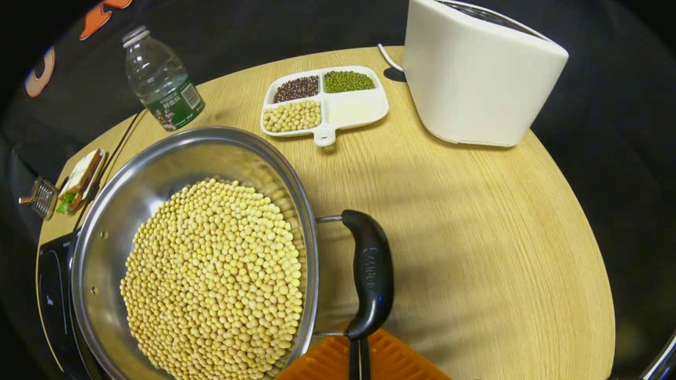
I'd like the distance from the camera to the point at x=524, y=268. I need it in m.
0.168 metres or so.
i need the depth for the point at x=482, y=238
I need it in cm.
About 19.0 centimetres.
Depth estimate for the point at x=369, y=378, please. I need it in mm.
71 millimetres or so.
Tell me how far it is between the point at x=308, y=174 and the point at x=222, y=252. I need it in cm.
Roughly 11.7 centimetres.
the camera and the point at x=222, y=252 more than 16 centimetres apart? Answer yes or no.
yes
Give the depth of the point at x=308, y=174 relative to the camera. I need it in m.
It's about 0.253 metres away.
